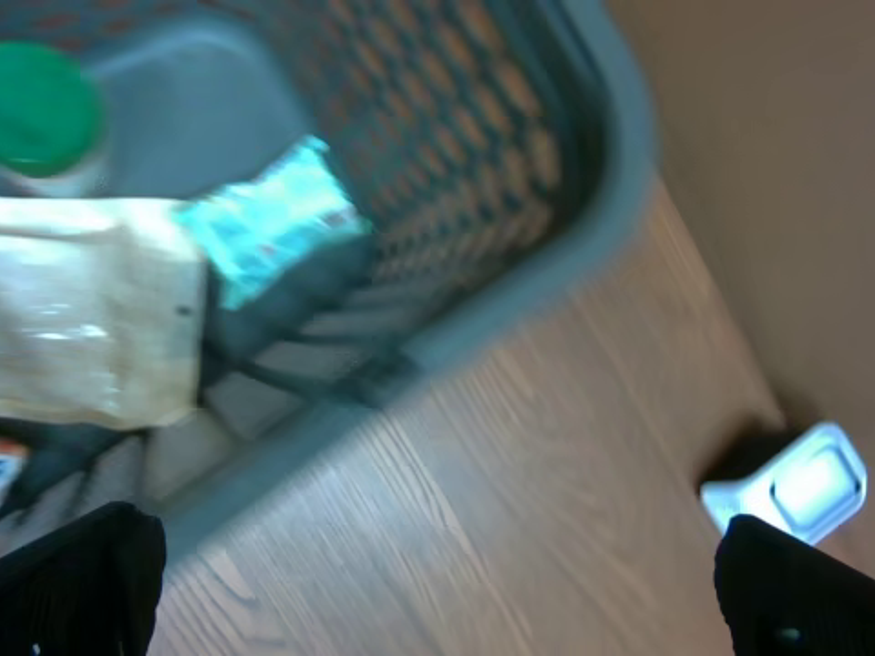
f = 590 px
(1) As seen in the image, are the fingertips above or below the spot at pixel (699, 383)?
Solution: below
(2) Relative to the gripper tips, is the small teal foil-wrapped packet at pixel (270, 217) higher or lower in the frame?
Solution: higher
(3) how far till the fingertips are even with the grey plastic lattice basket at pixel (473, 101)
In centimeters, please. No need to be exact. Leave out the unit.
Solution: 25
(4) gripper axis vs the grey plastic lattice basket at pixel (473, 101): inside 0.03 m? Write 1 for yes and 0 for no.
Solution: 0
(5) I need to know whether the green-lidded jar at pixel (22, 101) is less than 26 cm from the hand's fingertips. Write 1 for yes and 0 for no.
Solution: 0
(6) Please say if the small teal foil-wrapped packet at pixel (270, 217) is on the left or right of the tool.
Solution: left
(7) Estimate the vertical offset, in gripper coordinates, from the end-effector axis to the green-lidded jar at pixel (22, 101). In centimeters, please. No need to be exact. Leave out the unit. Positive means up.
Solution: 4
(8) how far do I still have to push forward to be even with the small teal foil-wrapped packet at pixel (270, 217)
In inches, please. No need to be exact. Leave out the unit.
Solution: 13
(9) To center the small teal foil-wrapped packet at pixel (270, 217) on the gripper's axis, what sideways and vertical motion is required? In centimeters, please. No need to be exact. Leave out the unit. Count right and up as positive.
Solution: (-11, -4)
